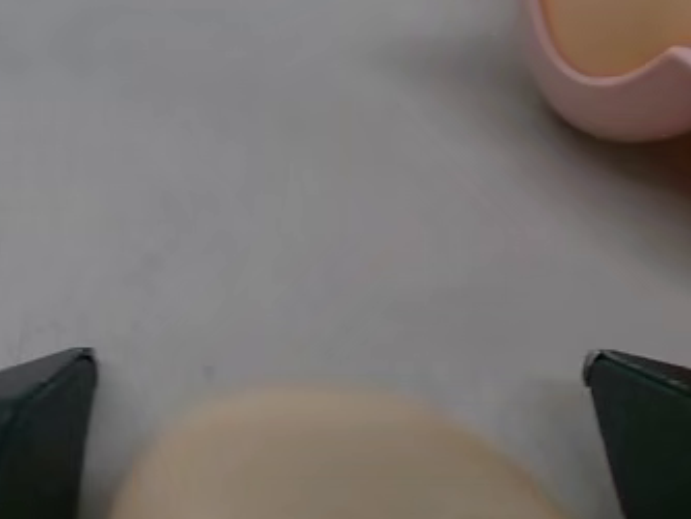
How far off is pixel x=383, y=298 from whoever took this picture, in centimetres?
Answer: about 11.5 cm
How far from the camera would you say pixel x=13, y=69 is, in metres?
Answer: about 0.133 m
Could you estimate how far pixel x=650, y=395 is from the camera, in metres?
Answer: about 0.088 m
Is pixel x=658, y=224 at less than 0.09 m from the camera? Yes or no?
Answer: no
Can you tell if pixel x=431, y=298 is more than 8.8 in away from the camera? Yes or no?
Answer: no
